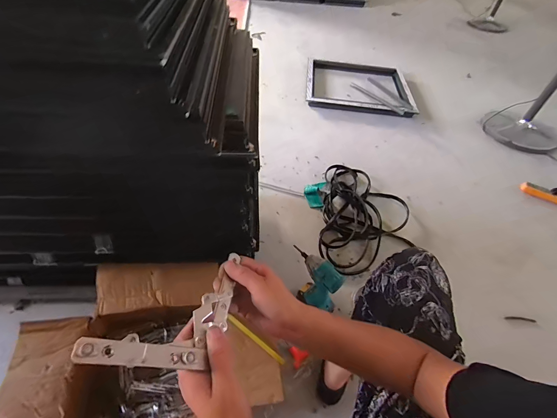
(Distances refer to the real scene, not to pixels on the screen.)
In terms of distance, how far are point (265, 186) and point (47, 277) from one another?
0.89 meters

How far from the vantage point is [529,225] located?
1.41 meters

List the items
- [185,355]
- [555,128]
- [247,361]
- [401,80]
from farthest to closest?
[401,80]
[555,128]
[247,361]
[185,355]

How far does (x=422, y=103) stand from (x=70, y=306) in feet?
7.44

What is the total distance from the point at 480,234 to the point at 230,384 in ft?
4.42

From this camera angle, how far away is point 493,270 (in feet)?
3.99

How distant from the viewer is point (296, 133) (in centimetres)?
167.1

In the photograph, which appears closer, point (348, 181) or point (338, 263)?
point (338, 263)

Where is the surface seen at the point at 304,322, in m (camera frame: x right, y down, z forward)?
(0.033, 0.147, 0.368)

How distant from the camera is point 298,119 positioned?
1.87m

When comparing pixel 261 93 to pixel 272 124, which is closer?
pixel 272 124

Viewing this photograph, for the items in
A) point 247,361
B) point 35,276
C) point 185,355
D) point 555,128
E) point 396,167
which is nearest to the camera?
point 185,355

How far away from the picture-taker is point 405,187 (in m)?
1.52

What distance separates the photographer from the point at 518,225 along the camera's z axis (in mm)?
1447

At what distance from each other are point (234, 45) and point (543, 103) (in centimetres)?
206.6

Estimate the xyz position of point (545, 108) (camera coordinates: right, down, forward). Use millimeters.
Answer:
(1649, -618, 1755)

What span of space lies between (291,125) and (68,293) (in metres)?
1.39

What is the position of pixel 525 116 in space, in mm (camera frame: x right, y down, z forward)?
(1656, -621, 1909)

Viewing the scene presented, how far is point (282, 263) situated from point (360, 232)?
368 millimetres

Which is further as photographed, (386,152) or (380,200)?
(386,152)

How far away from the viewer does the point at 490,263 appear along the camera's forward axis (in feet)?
4.04

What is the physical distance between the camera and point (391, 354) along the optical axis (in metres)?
0.39

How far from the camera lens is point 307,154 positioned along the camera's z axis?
5.200 feet
